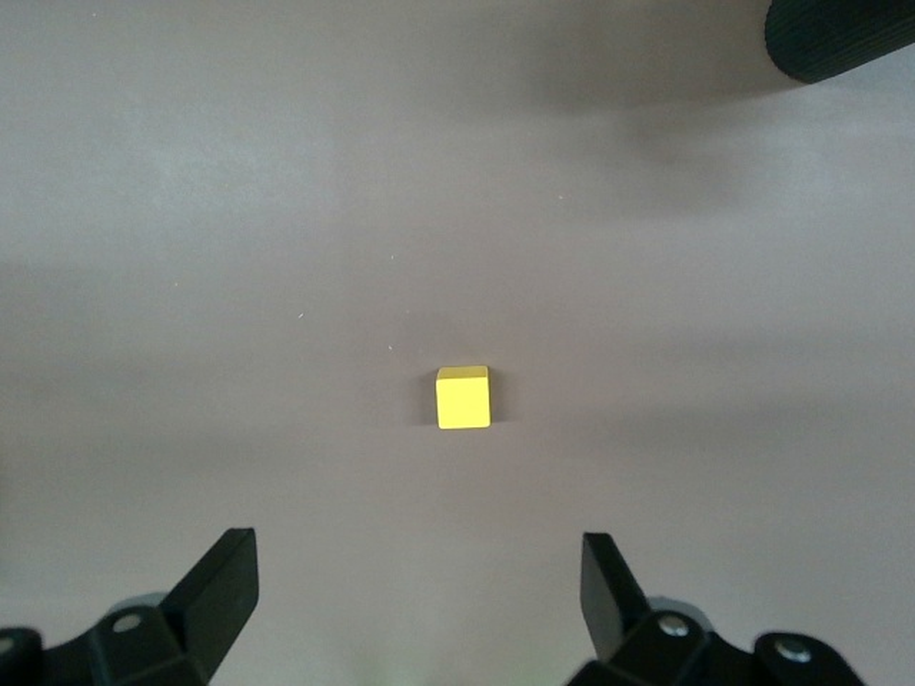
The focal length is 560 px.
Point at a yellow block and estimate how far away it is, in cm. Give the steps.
Pixel: (462, 386)
Edges: (463, 368), (463, 428)
Size in pixels = 428 - 368 = 60 px
True size ~ 5.8 cm
Depth = focal length * true size / size in pixels = 560 * 5.8 / 60 = 54.1 cm
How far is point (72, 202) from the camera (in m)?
0.546
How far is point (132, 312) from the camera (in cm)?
56.6
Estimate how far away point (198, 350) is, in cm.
57.3
